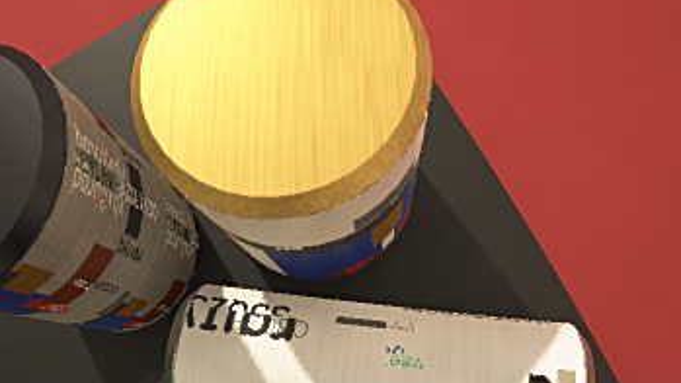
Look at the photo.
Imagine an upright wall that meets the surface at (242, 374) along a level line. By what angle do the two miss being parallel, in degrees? about 87 deg
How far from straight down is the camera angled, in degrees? about 16 deg
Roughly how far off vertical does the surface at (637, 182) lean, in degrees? about 90 deg
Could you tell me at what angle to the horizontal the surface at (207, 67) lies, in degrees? about 0 deg
